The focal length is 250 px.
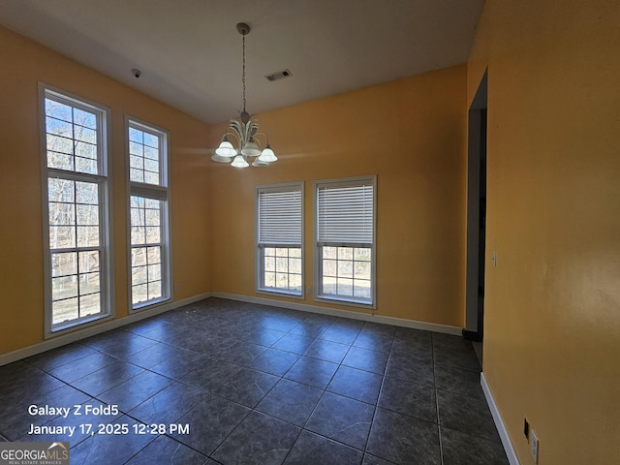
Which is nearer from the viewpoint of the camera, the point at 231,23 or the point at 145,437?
the point at 145,437

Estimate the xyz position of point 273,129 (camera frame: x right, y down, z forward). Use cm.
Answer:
(-64, -180, 430)

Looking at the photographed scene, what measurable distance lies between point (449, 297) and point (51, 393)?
416cm

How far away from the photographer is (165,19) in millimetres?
2412

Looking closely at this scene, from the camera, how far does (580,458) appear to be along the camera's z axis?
871 millimetres

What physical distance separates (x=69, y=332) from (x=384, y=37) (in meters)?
5.01

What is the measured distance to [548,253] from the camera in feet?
3.71

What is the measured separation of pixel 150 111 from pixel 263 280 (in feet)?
11.0

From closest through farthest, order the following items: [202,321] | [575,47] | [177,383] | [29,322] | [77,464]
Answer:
[575,47]
[77,464]
[177,383]
[29,322]
[202,321]

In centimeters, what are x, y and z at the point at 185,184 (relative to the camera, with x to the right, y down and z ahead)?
(-227, -88, 450)

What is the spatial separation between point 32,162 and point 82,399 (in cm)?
255

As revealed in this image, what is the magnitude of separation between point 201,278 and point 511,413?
4.73m

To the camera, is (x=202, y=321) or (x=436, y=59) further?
(x=202, y=321)

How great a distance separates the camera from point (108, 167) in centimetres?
336

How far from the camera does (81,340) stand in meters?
3.07

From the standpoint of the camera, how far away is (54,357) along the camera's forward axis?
265cm

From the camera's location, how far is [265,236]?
14.8 ft

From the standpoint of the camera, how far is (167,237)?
167 inches

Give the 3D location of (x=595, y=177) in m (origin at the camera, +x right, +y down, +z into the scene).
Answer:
(0.96, -0.18, 0.83)

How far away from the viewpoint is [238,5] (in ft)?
7.43

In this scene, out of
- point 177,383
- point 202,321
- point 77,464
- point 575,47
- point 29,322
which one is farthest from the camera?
point 202,321

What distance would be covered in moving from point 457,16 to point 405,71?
2.87ft
